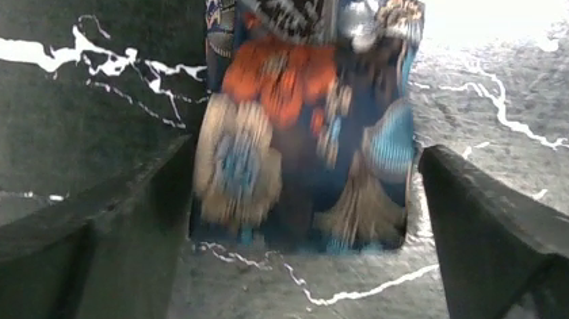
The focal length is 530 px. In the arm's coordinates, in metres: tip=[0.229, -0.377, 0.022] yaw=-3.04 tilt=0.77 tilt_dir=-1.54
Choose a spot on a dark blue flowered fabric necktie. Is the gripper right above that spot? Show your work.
Dark blue flowered fabric necktie: at (305, 157)
Going straight down, the gripper lands at: (310, 155)
Error right in the picture ≈ -0.003 m
Error up in the picture ≈ 0.007 m
Picture right, in the arm's axes = (cos(yaw), sin(yaw)) = (cos(-3.04), sin(-3.04)) = (-0.995, -0.101)
Picture up, in the arm's axes = (-sin(yaw), cos(yaw)) = (0.101, -0.995)
Move = error right · picture right + error up · picture up = -0.003 · (-0.995, -0.101) + 0.007 · (0.101, -0.995) = (0.004, -0.007) m
Target = tip + move = (0.229, -0.377) + (0.004, -0.007) = (0.233, -0.384) m
Distance to move = √(0.004² + (-0.007)²) = 0.008 m
Lined up (within 0.02 m)? 0.008 < 0.02, so yes
